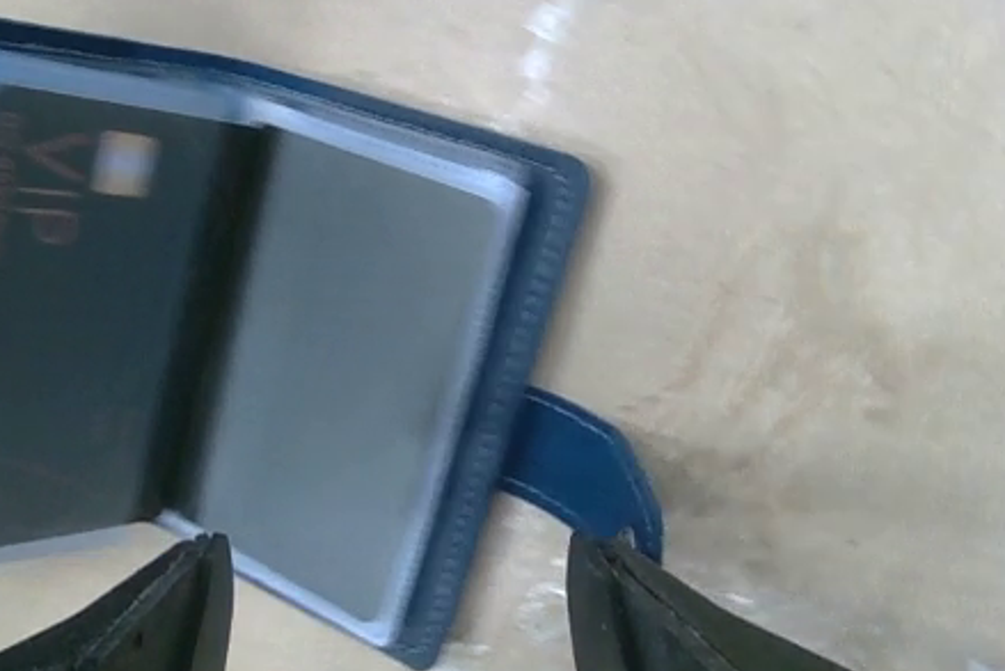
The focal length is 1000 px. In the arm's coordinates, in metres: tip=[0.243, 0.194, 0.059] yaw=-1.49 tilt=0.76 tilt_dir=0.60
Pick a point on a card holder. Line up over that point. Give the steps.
Card holder: pixel (534, 450)
Spot straight below the gripper: (495, 456)
Gap right in the picture ≈ 0.006 m
Gap up in the picture ≈ 0.001 m
Picture right, in the arm's axes = (cos(yaw), sin(yaw)) = (cos(-1.49), sin(-1.49)) = (0.081, -0.997)
Picture up, in the arm's axes = (-sin(yaw), cos(yaw)) = (0.997, 0.081)
Move = gap right · picture right + gap up · picture up = 0.006 · (0.081, -0.997) + 0.001 · (0.997, 0.081) = (0.001, -0.006) m
Goal = tip + move = (0.243, 0.194) + (0.001, -0.006) = (0.244, 0.188) m
Distance to move = √(0.001² + (-0.006)²) = 0.006 m
Already lined up (within 0.02 m)? 0.006 < 0.02, so yes
